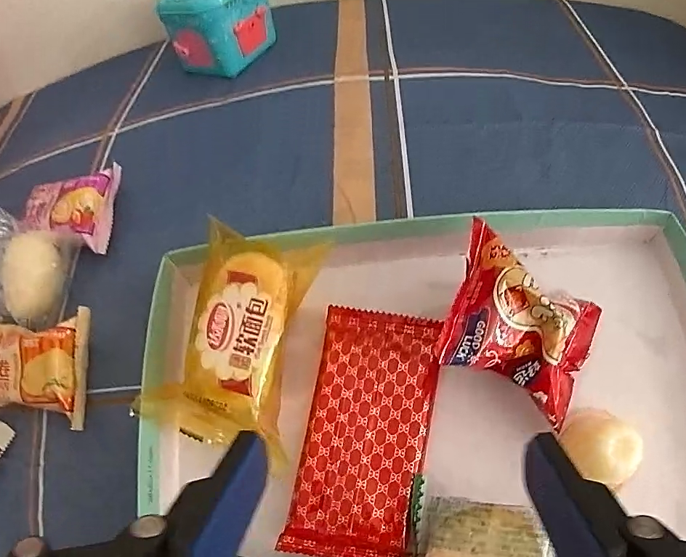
(1) What's the camera-distance offset of the surface at <324, 0> beyond the surface at <184, 280>, in cm? Format: JSON
Solution: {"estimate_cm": 16.8}
(2) Compute the depth of the surface at <214, 403> in camera coordinates. Answer in cm. Format: JSON
Solution: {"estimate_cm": 17.4}
(3) I'd like the distance from the camera to the tray seen at <682, 339>. Answer in cm. Format: JSON
Solution: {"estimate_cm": 19.6}
(4) For this image, determine the depth of the surface at <126, 511>. Answer in cm. Format: JSON
Solution: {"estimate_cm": 19.3}
(5) the depth at the surface at <376, 386>, in cm? Format: JSON
Solution: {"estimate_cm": 19.9}
(6) Tell me how far into the scene the surface at <50, 488> sits, measured from the camera. Answer in cm. Format: JSON
Solution: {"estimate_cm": 20.3}
